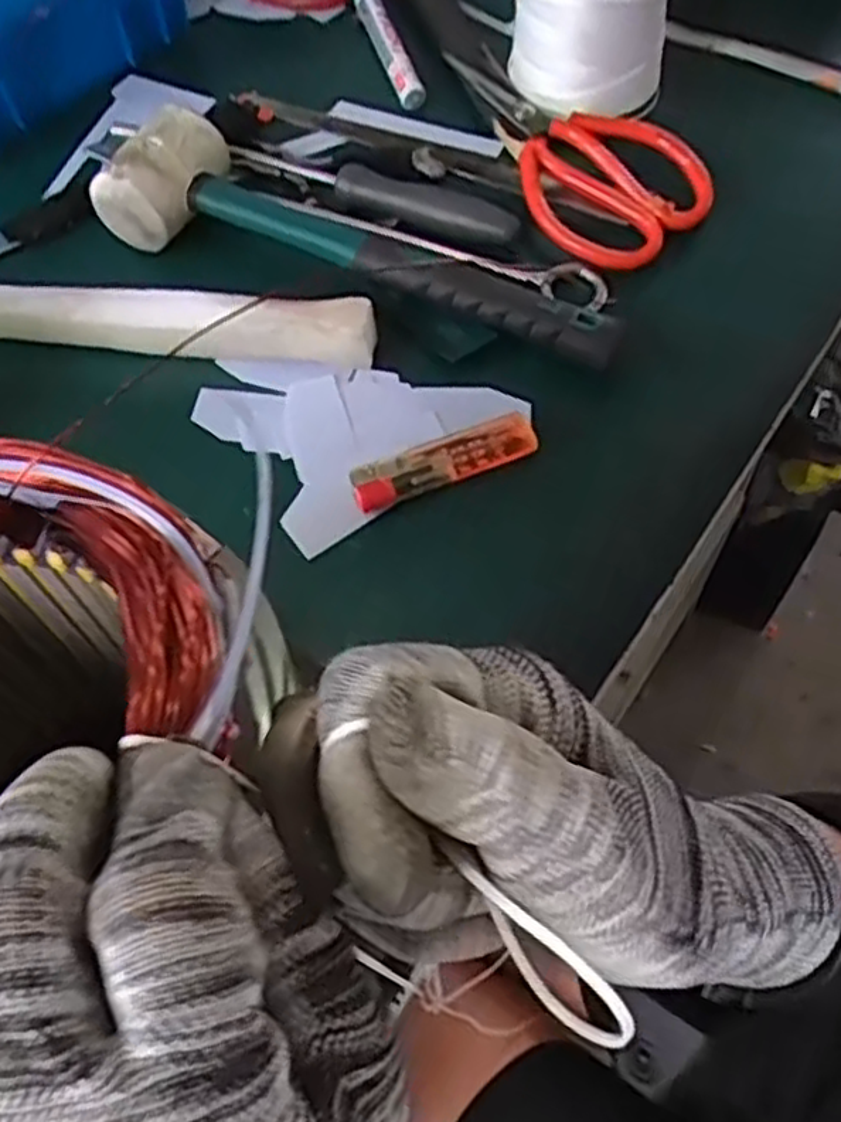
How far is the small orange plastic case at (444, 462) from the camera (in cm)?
41.0
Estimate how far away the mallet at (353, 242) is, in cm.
45.5
